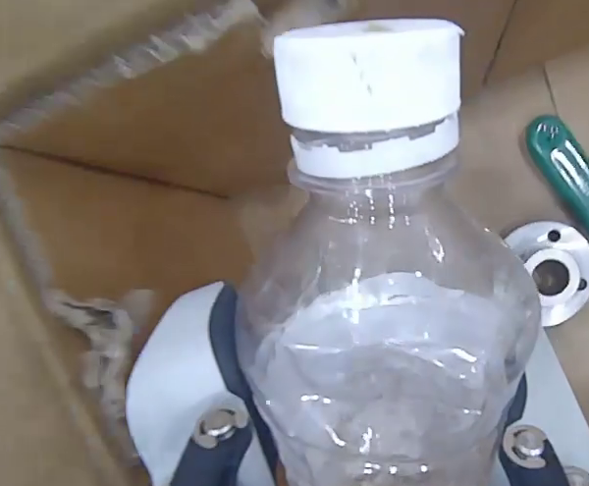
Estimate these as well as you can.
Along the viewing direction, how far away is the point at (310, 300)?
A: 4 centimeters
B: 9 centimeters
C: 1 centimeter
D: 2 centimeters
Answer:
B
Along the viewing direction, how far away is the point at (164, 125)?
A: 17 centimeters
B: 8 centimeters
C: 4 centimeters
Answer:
A
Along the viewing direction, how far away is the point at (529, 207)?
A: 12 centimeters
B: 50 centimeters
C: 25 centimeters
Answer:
C
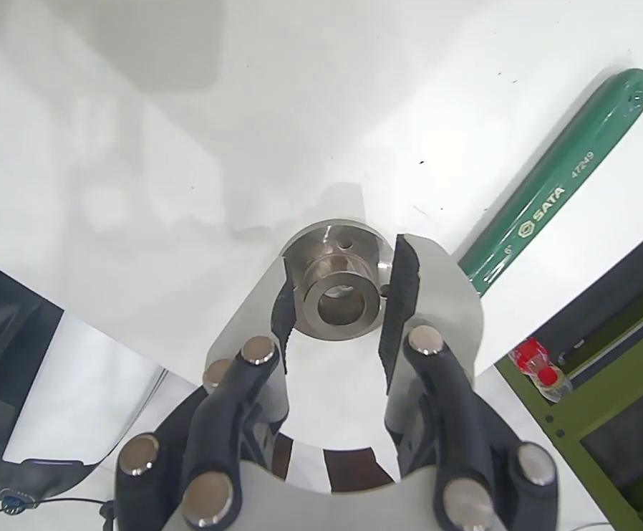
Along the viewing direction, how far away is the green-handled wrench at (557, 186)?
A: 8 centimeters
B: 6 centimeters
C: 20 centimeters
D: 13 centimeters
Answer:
D
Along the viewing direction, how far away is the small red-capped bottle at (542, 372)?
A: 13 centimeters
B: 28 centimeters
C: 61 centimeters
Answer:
C
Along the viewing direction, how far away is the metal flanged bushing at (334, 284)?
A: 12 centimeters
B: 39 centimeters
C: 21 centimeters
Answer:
A
